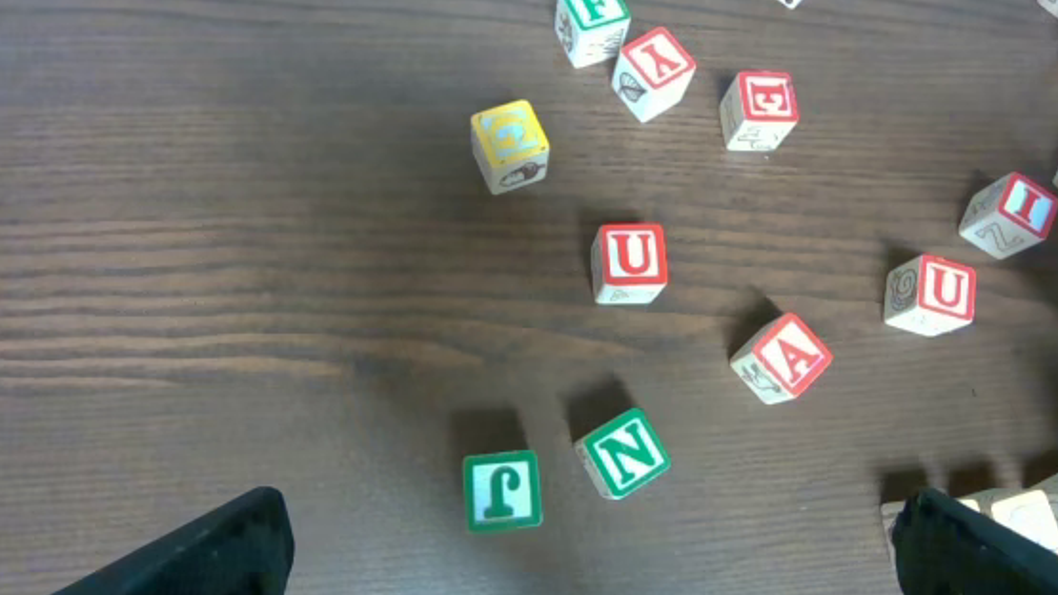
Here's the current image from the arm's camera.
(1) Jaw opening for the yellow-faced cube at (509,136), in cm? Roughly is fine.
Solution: I'd say 3 cm.
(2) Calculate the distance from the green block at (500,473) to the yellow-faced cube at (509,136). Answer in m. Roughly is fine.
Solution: My estimate is 0.16 m.
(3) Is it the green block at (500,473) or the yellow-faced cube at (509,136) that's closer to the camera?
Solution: The green block, I think.
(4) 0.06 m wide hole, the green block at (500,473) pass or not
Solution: Yes
